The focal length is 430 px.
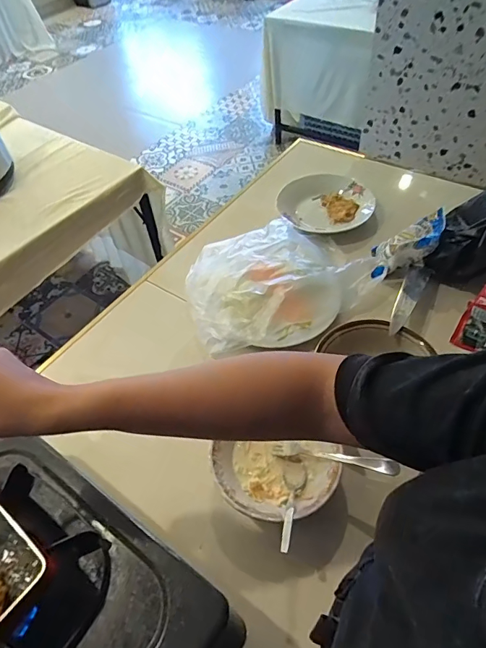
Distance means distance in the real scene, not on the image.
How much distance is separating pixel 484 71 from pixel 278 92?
54.23 inches

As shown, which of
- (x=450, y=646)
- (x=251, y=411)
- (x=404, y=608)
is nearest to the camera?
(x=450, y=646)

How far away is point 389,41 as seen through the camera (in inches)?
63.48

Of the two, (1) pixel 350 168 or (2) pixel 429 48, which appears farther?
(2) pixel 429 48

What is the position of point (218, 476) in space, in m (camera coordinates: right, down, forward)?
(-0.031, 0.193, 0.540)

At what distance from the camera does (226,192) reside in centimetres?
262.6

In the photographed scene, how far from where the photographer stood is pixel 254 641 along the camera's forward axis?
18.51 inches

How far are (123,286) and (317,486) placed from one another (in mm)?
1787

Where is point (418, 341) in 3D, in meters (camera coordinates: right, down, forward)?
(0.264, 0.027, 0.646)

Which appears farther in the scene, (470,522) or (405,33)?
(405,33)

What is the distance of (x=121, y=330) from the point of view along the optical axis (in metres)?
0.780

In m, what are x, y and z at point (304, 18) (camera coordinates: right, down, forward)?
(0.323, -1.597, 2.241)

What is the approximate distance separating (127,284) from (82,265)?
31.6 centimetres

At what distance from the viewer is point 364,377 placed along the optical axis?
33.2 centimetres

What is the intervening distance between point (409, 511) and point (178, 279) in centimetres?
64.5

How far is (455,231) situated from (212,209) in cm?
195.1

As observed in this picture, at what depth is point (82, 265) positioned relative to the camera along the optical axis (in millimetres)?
2281

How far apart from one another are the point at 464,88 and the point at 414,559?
1761 mm

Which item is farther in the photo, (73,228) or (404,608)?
(73,228)

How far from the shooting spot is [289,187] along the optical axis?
1000 millimetres

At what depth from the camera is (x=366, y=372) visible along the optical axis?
13.12 inches

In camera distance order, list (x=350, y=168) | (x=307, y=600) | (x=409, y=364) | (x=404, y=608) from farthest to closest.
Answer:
(x=350, y=168) → (x=307, y=600) → (x=409, y=364) → (x=404, y=608)

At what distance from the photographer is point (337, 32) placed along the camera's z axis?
85.95 inches
